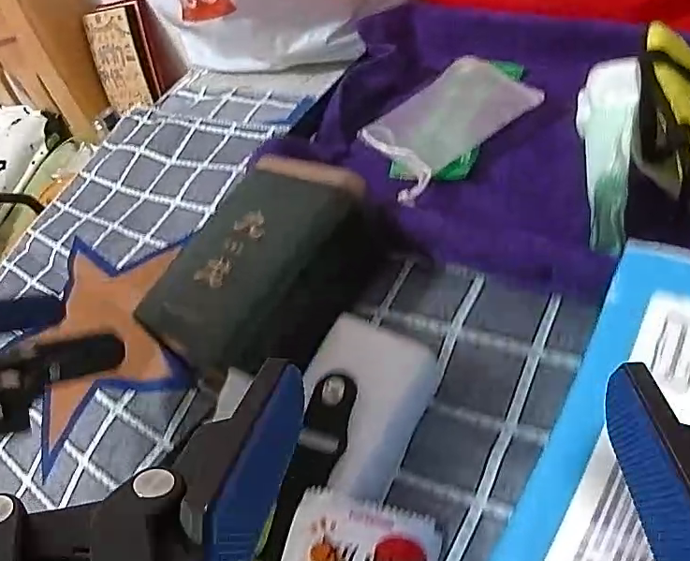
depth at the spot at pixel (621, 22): 0.34 m
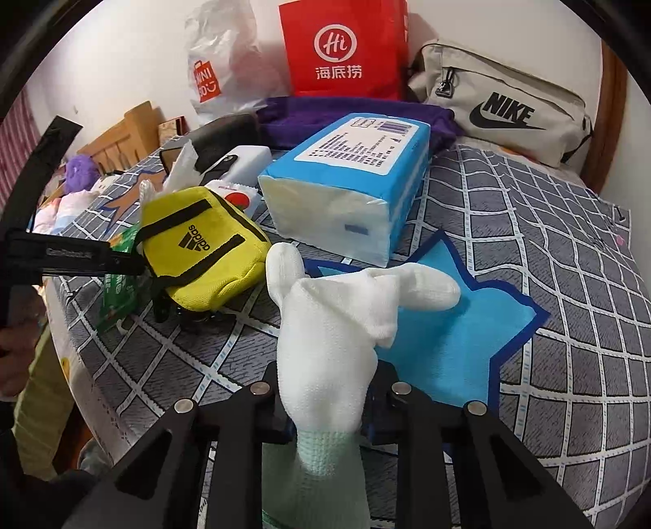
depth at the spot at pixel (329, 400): 0.07 m
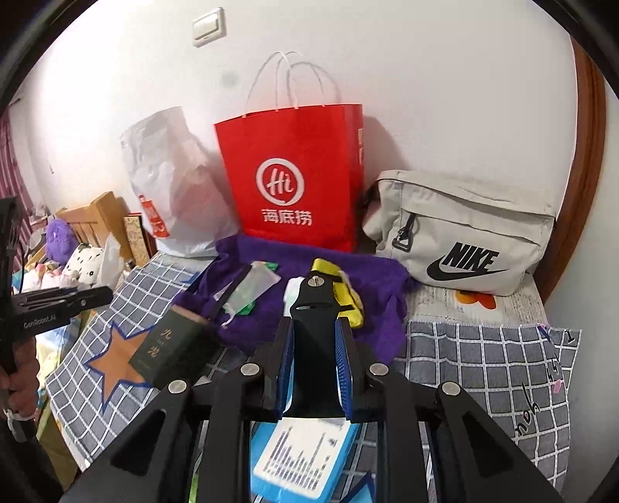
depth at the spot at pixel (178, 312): 0.30 m
